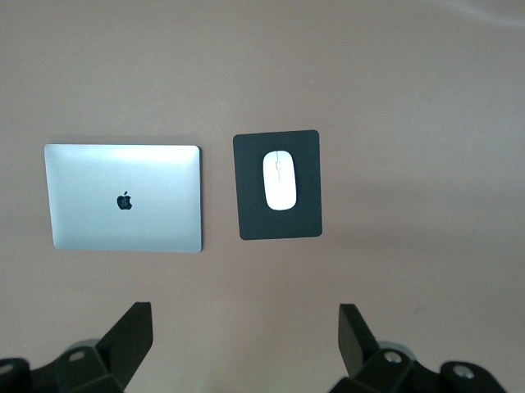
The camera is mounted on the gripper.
Gripper needs to face the mouse. What's the shift across and up/down? Roughly is fine. Answer: 4cm to the right and 6cm up to line up with the mouse.
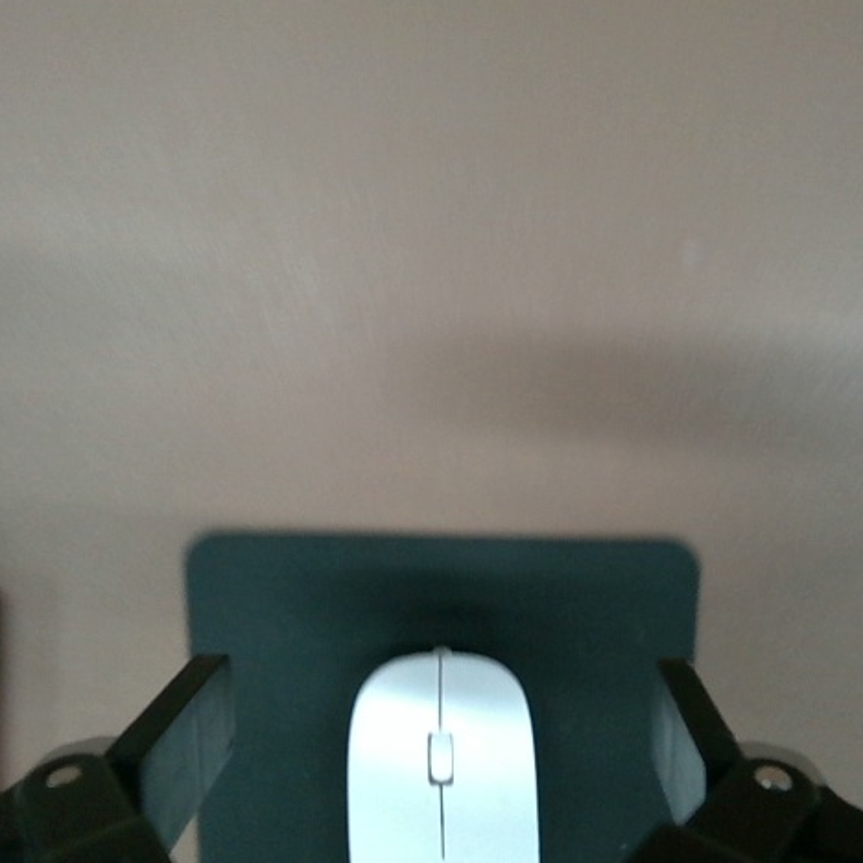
Gripper needs to face the mouse at (441,753). What's the shift across and up/down? Roughly is fine. Answer: 0cm to the left and 4cm down to line up with the mouse at (441,753).
